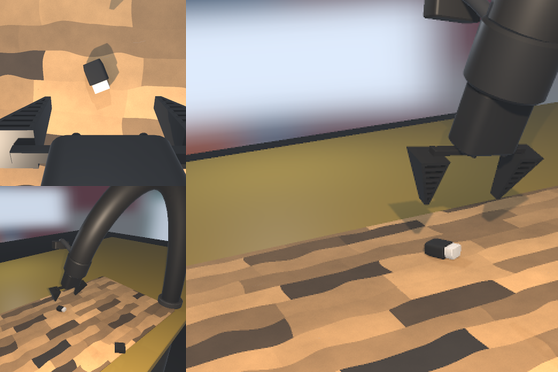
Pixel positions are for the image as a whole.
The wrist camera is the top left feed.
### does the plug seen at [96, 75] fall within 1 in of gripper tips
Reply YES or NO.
NO.

